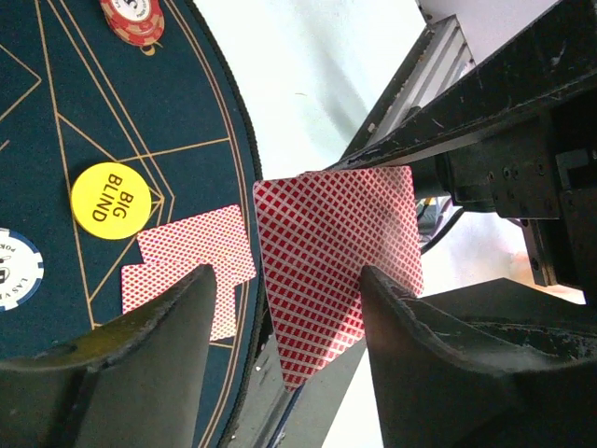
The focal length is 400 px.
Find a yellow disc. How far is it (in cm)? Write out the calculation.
Pixel: (110, 193)
Opposite edges: (71, 201), (150, 201)
Size in pixels = 150 - 71 = 79 px
Physical size ≈ 4.9 cm
Depth = focal length · physical size / size in pixels = 400 · 4.9 / 79 = 24.8 cm
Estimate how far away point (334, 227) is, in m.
0.142
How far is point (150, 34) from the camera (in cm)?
28.1
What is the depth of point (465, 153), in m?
0.377
